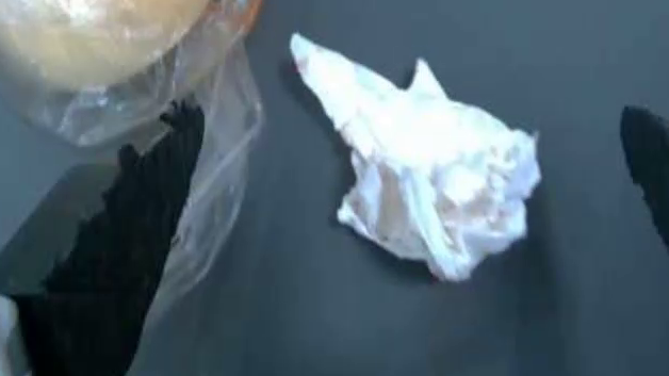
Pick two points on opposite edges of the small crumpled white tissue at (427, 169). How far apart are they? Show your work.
Actual size ≈ 6.2 cm
Opposite edges: (319, 101), (525, 232)
Size in the image = √((525 − 319)² + (232 − 101)²) = 244 px
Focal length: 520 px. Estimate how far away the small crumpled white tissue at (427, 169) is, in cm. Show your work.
Distance = focal length × actual size / size in the image = 520 × 6.2 / 244 = 13.2 cm
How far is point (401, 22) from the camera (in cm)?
17.3
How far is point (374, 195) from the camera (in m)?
0.134
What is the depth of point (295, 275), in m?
0.133
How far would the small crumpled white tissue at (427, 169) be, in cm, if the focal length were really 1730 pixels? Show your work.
Distance = focal length × actual size / size in the image = 1730 × 6.2 / 244 = 44.0 cm
